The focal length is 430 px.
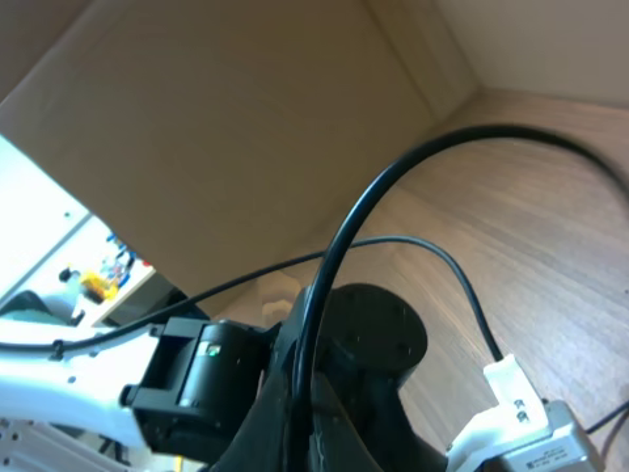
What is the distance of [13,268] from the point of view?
2.425m

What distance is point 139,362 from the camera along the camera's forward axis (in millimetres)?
251

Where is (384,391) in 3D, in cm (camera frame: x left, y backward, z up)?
(-3.3, -20.5, -7.5)

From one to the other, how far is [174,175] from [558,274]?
69.6 centimetres

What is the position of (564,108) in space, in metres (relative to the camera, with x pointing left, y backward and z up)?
(-0.400, -0.690, 0.205)

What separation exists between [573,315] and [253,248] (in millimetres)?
656

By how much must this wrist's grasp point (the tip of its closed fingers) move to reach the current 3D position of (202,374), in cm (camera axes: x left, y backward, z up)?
(6.1, -14.8, -4.5)

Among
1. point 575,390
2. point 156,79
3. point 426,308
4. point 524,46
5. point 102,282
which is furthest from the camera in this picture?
point 102,282

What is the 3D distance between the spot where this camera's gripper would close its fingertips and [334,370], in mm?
115

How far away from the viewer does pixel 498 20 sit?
2.323 feet

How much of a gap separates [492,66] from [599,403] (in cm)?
65.5

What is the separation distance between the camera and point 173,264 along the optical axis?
0.943m

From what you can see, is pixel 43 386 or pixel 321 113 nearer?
pixel 43 386

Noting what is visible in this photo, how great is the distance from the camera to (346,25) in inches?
31.85

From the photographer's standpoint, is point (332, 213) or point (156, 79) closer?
point (156, 79)

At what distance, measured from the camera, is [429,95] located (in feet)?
2.933

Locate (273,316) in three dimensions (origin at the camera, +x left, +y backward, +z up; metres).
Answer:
(0.081, -0.828, -0.157)

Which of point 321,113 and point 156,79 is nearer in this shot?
point 156,79

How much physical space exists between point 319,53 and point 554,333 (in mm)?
633

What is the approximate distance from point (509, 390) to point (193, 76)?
0.755 m

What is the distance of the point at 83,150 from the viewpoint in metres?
0.818

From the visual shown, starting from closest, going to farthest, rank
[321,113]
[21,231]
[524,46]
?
[524,46] → [321,113] → [21,231]

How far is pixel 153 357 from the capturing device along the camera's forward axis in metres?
0.254

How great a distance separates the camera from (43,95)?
0.771 meters

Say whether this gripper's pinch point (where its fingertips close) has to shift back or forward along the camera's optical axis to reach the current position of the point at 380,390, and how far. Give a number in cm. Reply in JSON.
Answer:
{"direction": "forward", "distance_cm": 11.0}

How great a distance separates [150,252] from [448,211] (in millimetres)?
626

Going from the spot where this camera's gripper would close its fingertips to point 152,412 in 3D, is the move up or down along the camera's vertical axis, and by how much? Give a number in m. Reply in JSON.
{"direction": "down", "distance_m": 0.062}
